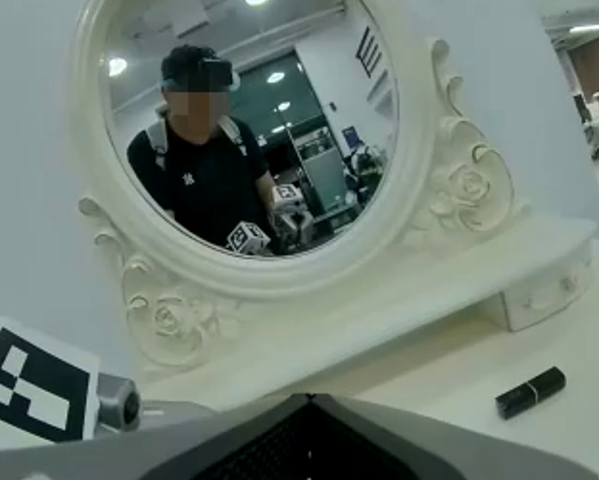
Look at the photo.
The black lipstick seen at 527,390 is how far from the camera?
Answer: 0.212 metres
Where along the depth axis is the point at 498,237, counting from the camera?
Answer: 0.408 metres
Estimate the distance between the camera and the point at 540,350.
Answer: 0.265 metres
